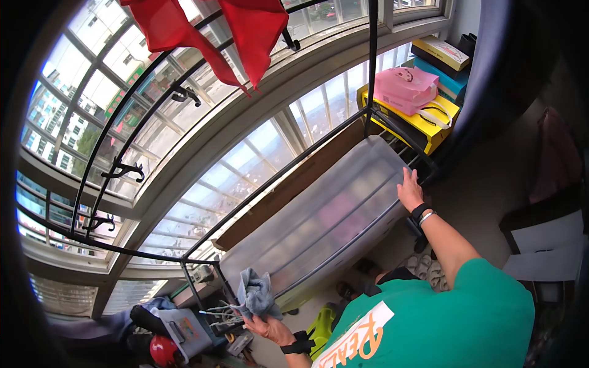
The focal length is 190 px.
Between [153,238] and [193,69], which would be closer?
[193,69]

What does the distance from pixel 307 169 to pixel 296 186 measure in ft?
0.245

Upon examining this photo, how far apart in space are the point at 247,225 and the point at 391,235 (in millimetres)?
751

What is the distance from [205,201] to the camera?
1.589 metres

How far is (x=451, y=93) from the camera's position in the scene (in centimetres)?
50.3

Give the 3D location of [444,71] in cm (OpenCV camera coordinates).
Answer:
(58.2, -46.1, 46.9)

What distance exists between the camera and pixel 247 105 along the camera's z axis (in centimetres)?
40.4

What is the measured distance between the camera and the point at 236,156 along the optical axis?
1.667 meters

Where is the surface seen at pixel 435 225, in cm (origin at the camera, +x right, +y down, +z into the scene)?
(32.3, 9.3, 34.0)

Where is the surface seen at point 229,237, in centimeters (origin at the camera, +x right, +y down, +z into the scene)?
(-26.0, 20.9, 69.9)

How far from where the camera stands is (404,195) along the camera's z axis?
18.26 inches

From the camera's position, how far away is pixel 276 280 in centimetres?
62.0

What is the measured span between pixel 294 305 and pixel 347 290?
0.482 m

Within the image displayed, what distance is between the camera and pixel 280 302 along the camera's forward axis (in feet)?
1.911

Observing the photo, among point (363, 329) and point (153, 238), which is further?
point (153, 238)

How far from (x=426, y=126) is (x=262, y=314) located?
29.33 inches

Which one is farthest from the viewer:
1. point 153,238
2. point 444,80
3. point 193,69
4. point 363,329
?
point 153,238

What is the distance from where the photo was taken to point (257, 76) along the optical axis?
22.3 centimetres

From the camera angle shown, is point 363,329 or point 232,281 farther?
point 232,281

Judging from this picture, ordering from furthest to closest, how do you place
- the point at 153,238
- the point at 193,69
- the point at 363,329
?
the point at 153,238, the point at 363,329, the point at 193,69

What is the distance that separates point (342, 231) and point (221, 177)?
153.6 cm

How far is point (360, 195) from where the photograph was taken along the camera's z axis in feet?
2.273

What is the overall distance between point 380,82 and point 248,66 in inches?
21.96
